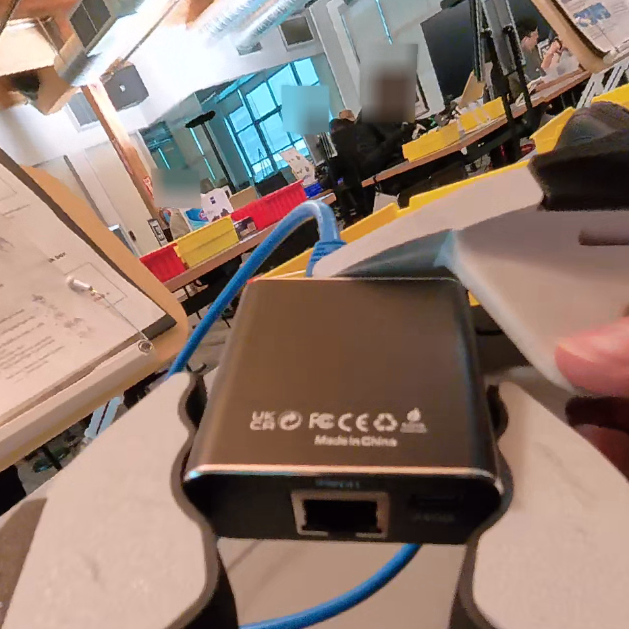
the spot at pixel [516, 595] depth estimate (centimeters): 6
Euclidean the spot at pixel [352, 471]–the spot at pixel [505, 620] (centimeters): 3
which farther the spot at pixel [598, 347] vs the spot at pixel [156, 325]: spot at pixel [156, 325]
lens-to-spot at pixel [505, 620] distance (centimeters): 6
the spot at pixel [352, 471] camera range (centimeters): 8
estimated depth of the spot at pixel [86, 279] (centimeters): 52
3D distance between the spot at pixel [156, 325] and the spot at pixel [221, 414] (centimeters): 44
3D dist the spot at pixel [516, 595] to the spot at pixel [598, 347] (centimeters): 6
